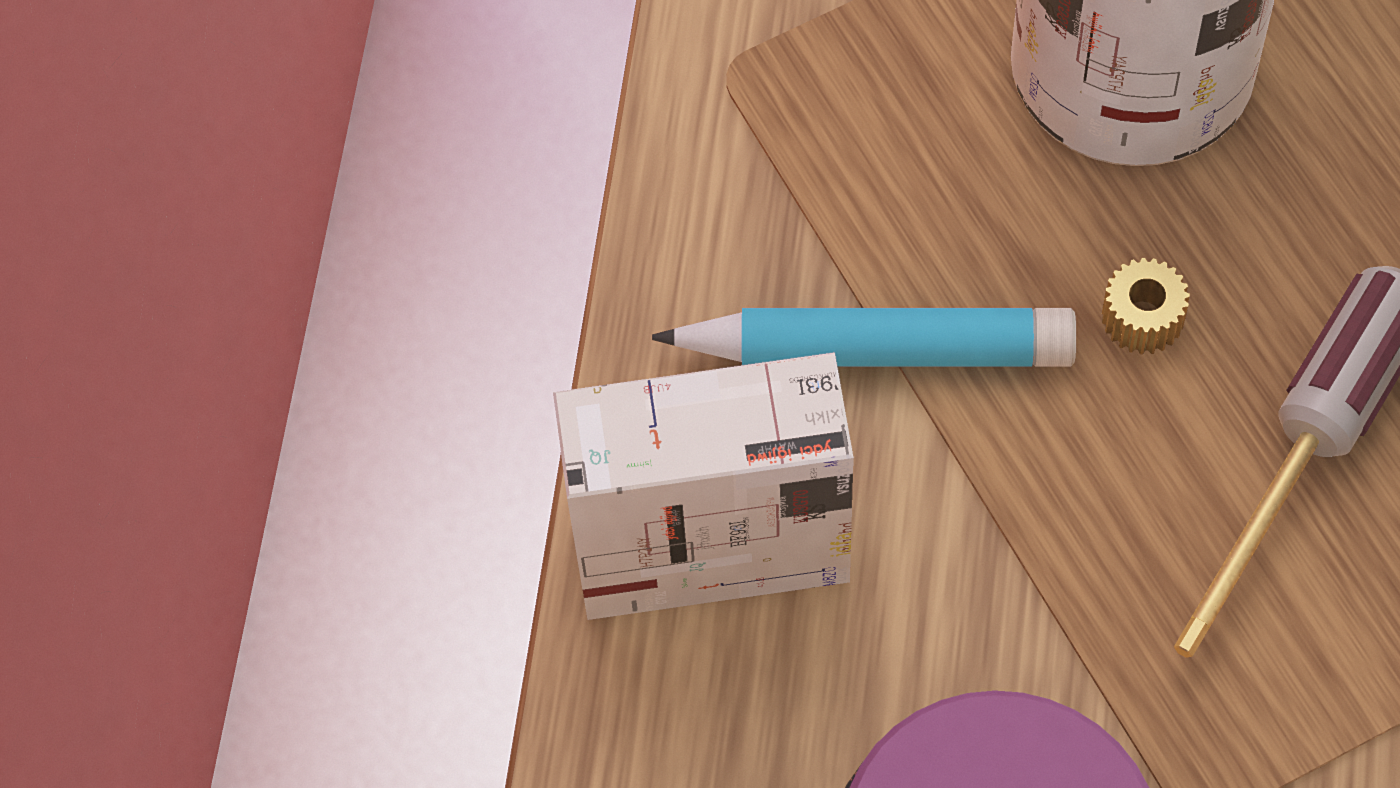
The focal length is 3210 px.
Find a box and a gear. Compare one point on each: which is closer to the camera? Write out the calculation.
Box: at (708, 485), depth ≈ 83.5 cm
Gear: at (1149, 290), depth ≈ 93.6 cm
Compare the depths: 83.5 < 93.6
Answer: box
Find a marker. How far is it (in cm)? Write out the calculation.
Position in the image: (888, 336)
Opposite edges: (652, 337), (1075, 337)
Apparent span = 1075 - 652 = 423 px
True span ≈ 12.2 cm
Depth = focal length * true span / apparent span = 3210 * 12.2 / 423 = 92.6 cm
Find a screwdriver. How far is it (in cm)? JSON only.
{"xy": [1321, 414], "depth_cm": 90.0}
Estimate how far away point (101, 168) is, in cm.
124.5
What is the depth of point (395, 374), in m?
1.640
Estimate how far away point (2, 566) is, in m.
1.171
